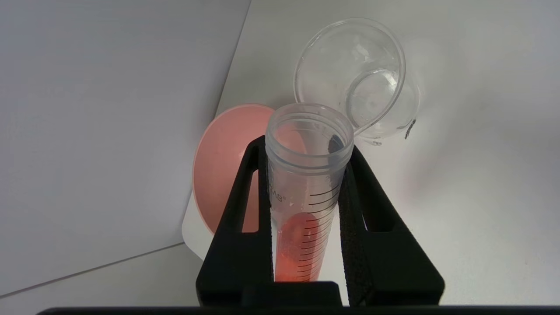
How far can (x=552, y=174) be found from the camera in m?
0.22

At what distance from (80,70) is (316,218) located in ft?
0.85

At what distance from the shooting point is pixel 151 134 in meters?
0.34

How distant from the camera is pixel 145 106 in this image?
31.8 cm

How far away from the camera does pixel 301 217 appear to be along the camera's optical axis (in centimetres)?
11.4

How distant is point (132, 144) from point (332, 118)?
282 millimetres

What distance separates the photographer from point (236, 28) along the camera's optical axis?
377mm

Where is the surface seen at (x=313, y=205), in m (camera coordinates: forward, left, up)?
(0.110, -0.014, -0.019)

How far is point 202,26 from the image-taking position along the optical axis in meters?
0.34

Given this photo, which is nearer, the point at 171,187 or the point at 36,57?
the point at 36,57

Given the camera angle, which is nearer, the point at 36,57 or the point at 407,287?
the point at 407,287

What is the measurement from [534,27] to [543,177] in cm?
12.0

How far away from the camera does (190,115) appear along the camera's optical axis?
0.38 m

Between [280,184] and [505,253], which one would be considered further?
[505,253]

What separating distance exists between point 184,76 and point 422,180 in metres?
0.29

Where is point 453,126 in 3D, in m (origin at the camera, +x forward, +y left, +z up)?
(0.253, -0.159, 0.026)

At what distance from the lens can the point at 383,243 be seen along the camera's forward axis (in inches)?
2.91

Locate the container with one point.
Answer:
[358, 78]
